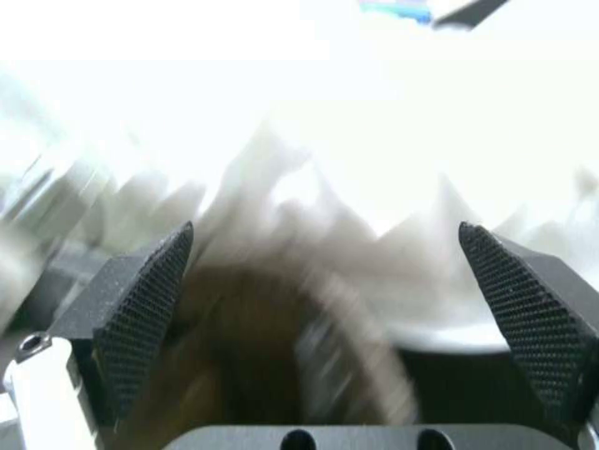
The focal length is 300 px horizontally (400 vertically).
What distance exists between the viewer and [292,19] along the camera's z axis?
0.991 ft

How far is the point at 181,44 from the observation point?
1.053 feet

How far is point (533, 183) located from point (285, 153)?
219mm

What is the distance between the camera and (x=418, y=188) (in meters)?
0.28

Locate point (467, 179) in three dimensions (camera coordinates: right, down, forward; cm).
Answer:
(14.9, -3.0, 26.9)

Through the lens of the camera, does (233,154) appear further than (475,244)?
Yes

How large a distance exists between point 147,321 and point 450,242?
0.27 metres

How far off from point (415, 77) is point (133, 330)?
0.910 feet

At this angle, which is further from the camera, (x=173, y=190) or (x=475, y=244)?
(x=173, y=190)

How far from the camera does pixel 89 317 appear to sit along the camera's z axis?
2.86 inches

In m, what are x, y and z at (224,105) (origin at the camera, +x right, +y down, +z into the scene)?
(-0.077, -0.091, 0.311)

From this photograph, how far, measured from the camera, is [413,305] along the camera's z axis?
0.994 ft

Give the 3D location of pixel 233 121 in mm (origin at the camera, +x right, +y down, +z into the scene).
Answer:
(-69, -79, 309)

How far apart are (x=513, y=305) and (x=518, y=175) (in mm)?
211

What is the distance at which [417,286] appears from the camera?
0.30 metres

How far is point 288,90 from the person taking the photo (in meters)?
0.30

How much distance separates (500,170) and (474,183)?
22mm

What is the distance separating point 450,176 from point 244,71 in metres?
0.21

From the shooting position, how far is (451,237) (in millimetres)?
278

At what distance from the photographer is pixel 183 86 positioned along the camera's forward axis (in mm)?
320
